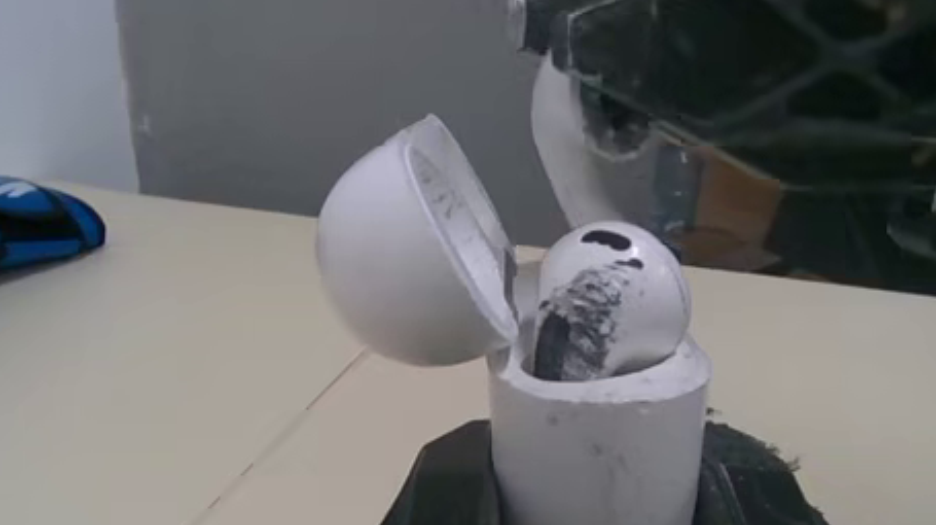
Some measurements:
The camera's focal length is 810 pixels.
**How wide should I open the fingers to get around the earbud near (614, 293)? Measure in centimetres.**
1.4 cm

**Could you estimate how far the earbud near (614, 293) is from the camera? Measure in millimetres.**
71 mm

